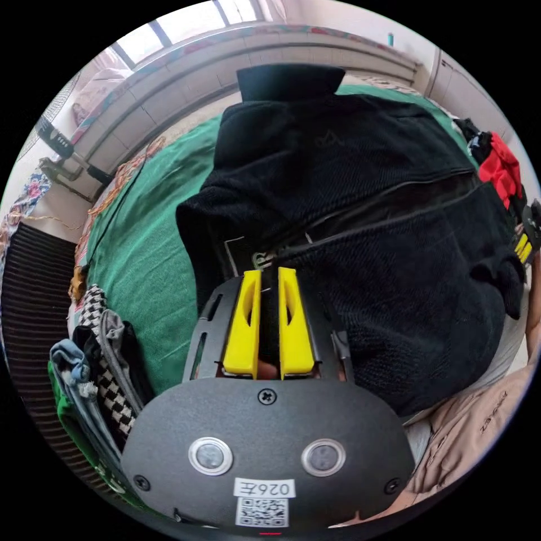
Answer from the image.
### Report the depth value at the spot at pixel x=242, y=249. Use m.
0.23 meters

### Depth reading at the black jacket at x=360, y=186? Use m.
0.21 meters

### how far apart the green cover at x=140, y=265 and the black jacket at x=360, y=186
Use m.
0.48 meters

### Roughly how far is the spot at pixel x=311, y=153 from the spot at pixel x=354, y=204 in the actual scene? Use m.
0.12 meters

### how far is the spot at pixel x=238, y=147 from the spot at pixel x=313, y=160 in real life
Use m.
0.14 meters

